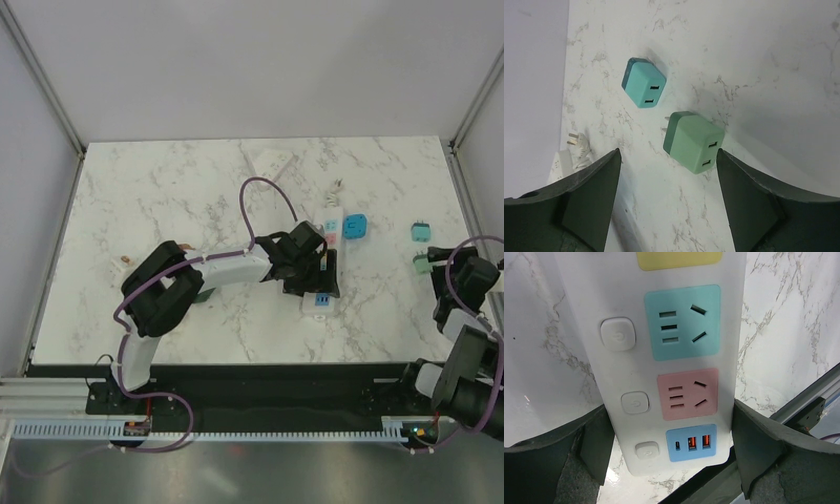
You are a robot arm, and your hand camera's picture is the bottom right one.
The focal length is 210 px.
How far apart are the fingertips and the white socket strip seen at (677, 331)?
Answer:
67 mm
